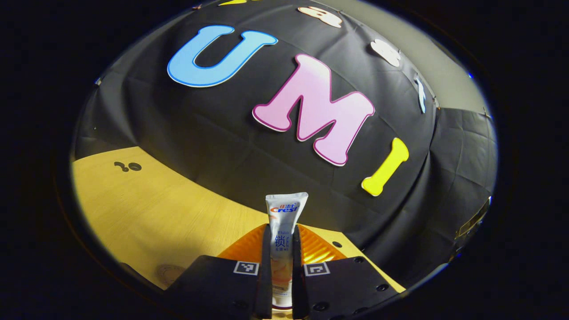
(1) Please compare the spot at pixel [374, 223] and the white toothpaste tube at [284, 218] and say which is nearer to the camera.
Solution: Going with the white toothpaste tube at [284, 218].
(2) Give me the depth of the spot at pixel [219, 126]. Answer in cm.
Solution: 38 centimeters from the camera.
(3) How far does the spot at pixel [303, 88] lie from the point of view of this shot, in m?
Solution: Roughly 0.38 meters.
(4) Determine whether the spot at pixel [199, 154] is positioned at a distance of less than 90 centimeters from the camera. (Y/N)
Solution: Y
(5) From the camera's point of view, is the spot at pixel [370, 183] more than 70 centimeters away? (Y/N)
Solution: N
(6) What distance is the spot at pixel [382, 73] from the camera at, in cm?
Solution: Around 38 centimeters.
